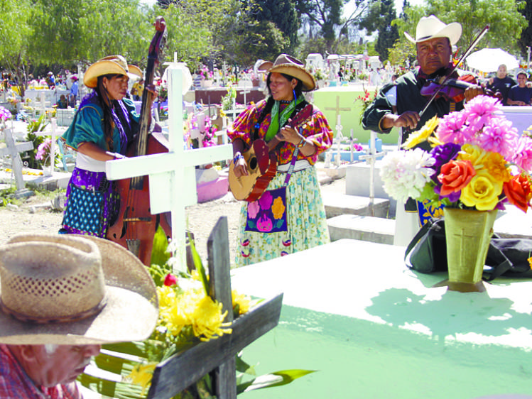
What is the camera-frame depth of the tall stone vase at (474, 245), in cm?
216.4
